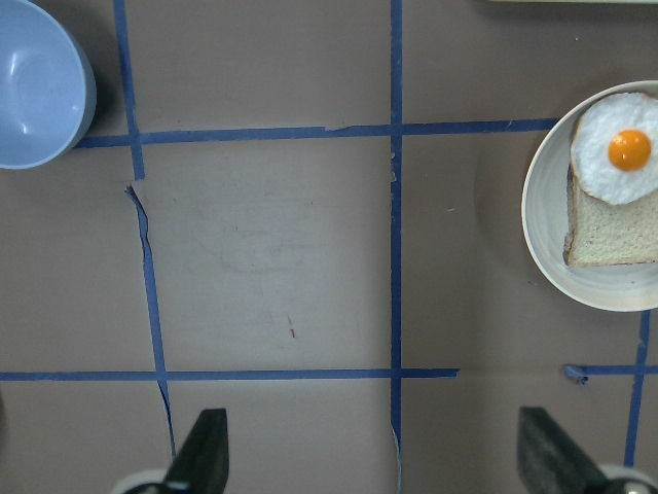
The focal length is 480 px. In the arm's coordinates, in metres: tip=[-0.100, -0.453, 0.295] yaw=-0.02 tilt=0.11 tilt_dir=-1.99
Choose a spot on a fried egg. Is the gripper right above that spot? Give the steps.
Fried egg: pixel (615, 139)
Where the gripper would land: (358, 242)
Gap right in the image ≈ 0.214 m
Gap up in the image ≈ 0.094 m
Image right, in the arm's axes = (cos(yaw), sin(yaw)) = (cos(-0.02), sin(-0.02)) = (1.000, -0.020)
Image up, in the arm's axes = (-sin(yaw), cos(yaw)) = (0.020, 1.000)
Move = gap right × image right + gap up × image up = 0.214 × (1.000, -0.020) + 0.094 × (0.020, 1.000) = (0.216, 0.090) m
Goal = tip + move = (-0.100, -0.453) + (0.216, 0.090) = (0.116, -0.363) m
Length of the move = √(0.216² + 0.090²) = 0.234 m
Lined up (within 0.02 m)? 0.234 ≥ 0.02, so no
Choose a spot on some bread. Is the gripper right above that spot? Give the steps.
Bread: pixel (609, 234)
Where the gripper would land: (358, 242)
Gap right in the image ≈ 0.225 m
Gap up in the image ≈ 0.010 m
Image right, in the arm's axes = (cos(yaw), sin(yaw)) = (cos(-0.02), sin(-0.02)) = (1.000, -0.020)
Image up, in the arm's axes = (-sin(yaw), cos(yaw)) = (0.020, 1.000)
Move = gap right × image right + gap up × image up = 0.225 × (1.000, -0.020) + 0.010 × (0.020, 1.000) = (0.225, 0.005) m
Goal = tip + move = (-0.100, -0.453) + (0.225, 0.005) = (0.125, -0.448) m
Length of the move = √(0.225² + 0.005²) = 0.225 m
Lined up (within 0.02 m)? 0.225 ≥ 0.02, so no
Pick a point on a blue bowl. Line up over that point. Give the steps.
Blue bowl: pixel (46, 76)
Where the gripper would land: (358, 242)
Gap right in the image ≈ -0.285 m
Gap up in the image ≈ 0.155 m
Image right, in the arm's axes = (cos(yaw), sin(yaw)) = (cos(-0.02), sin(-0.02)) = (1.000, -0.020)
Image up, in the arm's axes = (-sin(yaw), cos(yaw)) = (0.020, 1.000)
Move = gap right × image right + gap up × image up = -0.285 × (1.000, -0.020) + 0.155 × (0.020, 1.000) = (-0.282, 0.161) m
Goal = tip + move = (-0.100, -0.453) + (-0.282, 0.161) = (-0.382, -0.292) m
Length of the move = √((-0.282)² + 0.161²) = 0.325 m
Already lined up (within 0.02 m)? 0.325 ≥ 0.02, so no
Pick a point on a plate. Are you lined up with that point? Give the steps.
Plate: pixel (622, 288)
Where the gripper would land: (358, 242)
Gap right in the image ≈ 0.249 m
Gap up in the image ≈ -0.043 m
Image right, in the arm's axes = (cos(yaw), sin(yaw)) = (cos(-0.02), sin(-0.02)) = (1.000, -0.020)
Image up, in the arm's axes = (-sin(yaw), cos(yaw)) = (0.020, 1.000)
Move = gap right × image right + gap up × image up = 0.249 × (1.000, -0.020) + (-0.043) × (0.020, 1.000) = (0.248, -0.048) m
Goal = tip + move = (-0.100, -0.453) + (0.248, -0.048) = (0.148, -0.501) m
Length of the move = √(0.248² + (-0.048)²) = 0.253 m
Lined up (within 0.02 m)? 0.253 ≥ 0.02, so no
